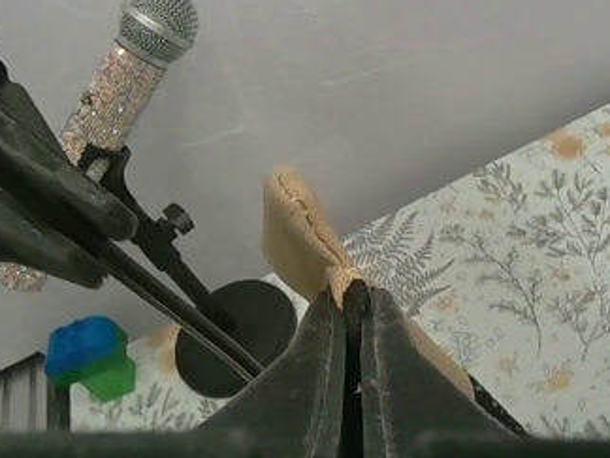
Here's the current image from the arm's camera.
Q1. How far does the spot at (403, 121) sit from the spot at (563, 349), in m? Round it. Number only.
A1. 0.25

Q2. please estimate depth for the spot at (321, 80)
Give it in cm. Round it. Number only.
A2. 62

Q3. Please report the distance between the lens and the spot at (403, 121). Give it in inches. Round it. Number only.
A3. 26

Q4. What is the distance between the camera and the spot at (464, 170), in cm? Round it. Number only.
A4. 71

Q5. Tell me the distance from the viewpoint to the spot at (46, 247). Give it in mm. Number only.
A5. 148

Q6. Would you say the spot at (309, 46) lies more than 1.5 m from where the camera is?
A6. No

